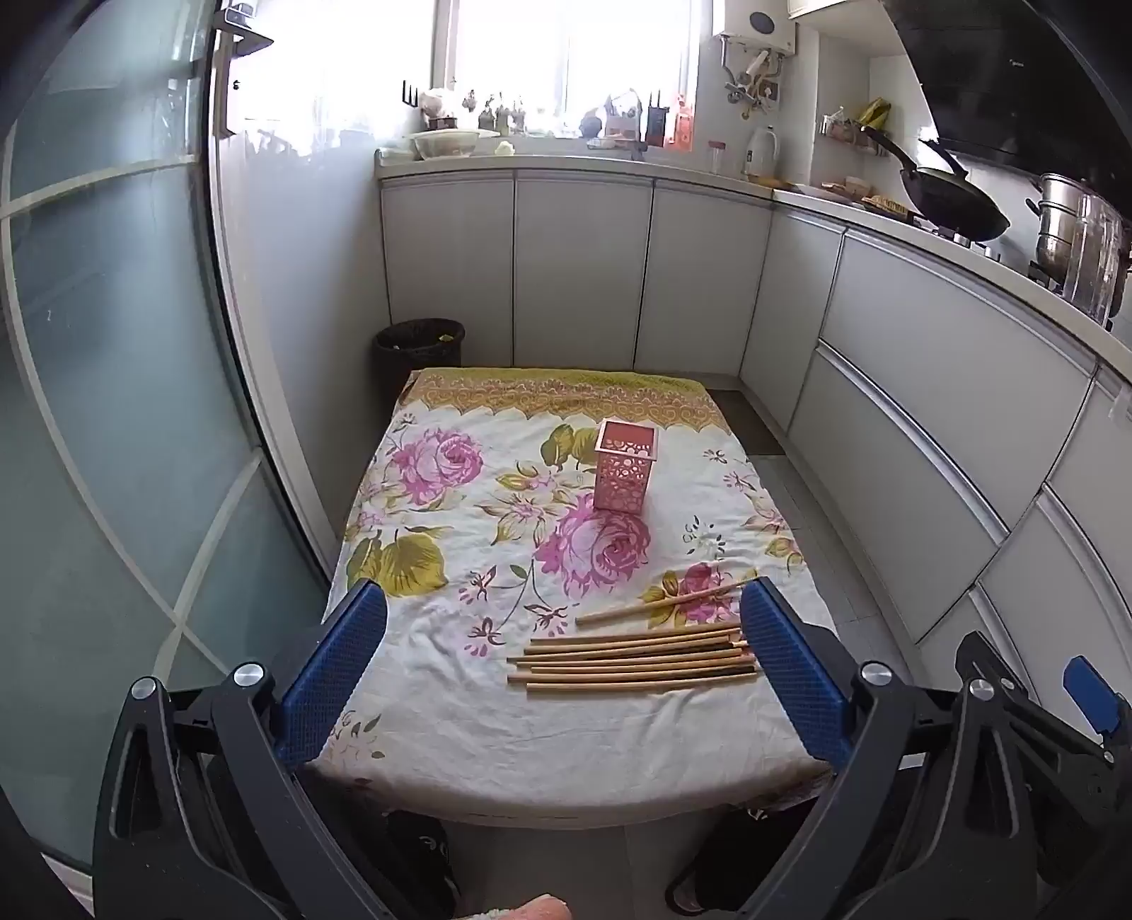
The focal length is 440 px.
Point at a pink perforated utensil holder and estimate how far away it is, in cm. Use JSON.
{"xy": [619, 487], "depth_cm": 57.6}
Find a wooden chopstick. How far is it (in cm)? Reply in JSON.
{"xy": [721, 589], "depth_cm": 48.8}
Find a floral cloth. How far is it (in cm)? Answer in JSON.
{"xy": [477, 525], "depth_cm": 56.4}
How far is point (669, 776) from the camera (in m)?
0.313
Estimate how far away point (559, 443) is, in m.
0.715
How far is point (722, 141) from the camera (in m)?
1.373
